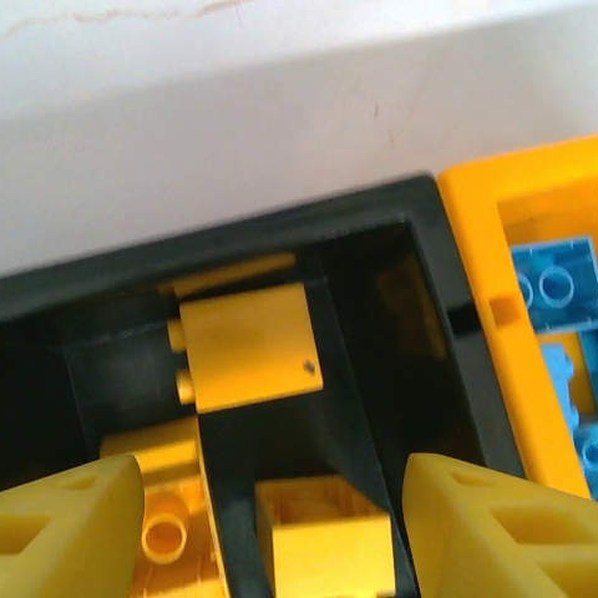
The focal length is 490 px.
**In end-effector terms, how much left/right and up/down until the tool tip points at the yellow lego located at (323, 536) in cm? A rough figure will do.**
1 right and 4 down

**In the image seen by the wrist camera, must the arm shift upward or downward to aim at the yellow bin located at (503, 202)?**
up

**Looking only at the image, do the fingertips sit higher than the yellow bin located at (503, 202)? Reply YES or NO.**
NO

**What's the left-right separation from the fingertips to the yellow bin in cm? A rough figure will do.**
6 right

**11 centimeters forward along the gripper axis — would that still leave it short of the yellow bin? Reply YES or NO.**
NO

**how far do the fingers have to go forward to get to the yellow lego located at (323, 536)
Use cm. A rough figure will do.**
2

